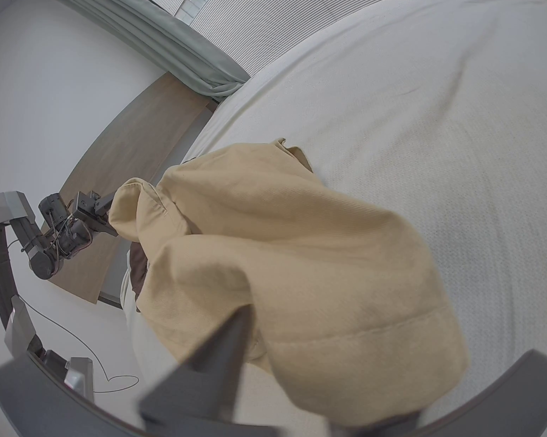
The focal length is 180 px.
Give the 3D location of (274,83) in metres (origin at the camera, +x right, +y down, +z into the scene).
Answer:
(0.002, -0.400, 0.464)

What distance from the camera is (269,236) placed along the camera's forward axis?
4.86 inches

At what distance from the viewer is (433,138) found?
0.099m

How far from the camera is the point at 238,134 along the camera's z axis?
1.420ft

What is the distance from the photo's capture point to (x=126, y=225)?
9.13 inches

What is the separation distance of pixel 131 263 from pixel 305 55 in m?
0.831

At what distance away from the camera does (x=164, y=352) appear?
218 millimetres

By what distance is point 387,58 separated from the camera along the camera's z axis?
17.2 centimetres

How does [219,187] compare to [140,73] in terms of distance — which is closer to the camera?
[219,187]

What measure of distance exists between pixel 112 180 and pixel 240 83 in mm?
991

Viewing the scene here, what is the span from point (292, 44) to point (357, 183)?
1.243 m

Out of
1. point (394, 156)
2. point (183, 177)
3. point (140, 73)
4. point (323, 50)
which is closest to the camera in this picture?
point (394, 156)

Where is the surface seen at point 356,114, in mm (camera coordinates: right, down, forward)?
(89, -111, 168)

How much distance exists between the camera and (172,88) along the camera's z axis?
3.164 ft

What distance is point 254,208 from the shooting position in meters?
0.118

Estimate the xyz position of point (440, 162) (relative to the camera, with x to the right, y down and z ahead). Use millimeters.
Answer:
(112, -37, 91)

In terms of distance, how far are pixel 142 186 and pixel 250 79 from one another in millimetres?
1115

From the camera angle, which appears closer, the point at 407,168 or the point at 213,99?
the point at 407,168

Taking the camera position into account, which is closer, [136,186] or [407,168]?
[407,168]

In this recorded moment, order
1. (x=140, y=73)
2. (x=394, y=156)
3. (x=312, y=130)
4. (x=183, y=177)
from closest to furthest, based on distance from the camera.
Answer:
(x=394, y=156) → (x=183, y=177) → (x=312, y=130) → (x=140, y=73)

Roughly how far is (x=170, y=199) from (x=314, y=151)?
180 mm

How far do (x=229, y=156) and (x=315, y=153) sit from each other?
0.090 m

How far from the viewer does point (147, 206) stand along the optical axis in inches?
8.14
